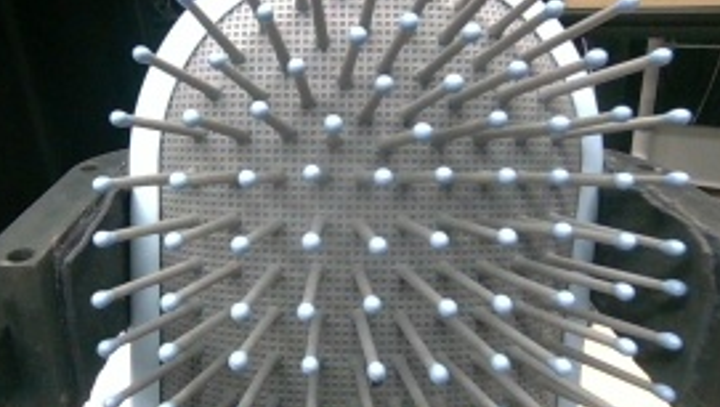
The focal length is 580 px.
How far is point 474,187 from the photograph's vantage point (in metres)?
0.090

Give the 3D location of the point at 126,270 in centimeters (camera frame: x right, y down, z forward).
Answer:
(-3.6, 1.0, 8.8)

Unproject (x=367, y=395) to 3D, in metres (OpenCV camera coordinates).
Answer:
(0.001, 0.028, 0.087)

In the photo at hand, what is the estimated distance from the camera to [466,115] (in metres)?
0.089

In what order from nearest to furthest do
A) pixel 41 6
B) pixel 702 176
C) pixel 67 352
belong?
pixel 67 352
pixel 41 6
pixel 702 176

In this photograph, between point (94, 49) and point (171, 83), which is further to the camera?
point (94, 49)

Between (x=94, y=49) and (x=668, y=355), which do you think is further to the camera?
(x=94, y=49)

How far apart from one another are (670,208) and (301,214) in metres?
0.054

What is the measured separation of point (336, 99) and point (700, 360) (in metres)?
0.061

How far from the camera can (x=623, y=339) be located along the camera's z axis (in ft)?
0.281

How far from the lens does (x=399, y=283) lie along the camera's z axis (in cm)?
9.1

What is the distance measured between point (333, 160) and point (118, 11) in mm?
1369

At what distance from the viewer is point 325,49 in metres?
0.089

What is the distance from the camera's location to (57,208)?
0.258ft

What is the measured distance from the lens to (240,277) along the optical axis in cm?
8.9

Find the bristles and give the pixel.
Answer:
[375,251]

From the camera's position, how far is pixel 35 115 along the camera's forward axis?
113.3 centimetres

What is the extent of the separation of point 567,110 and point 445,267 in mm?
31
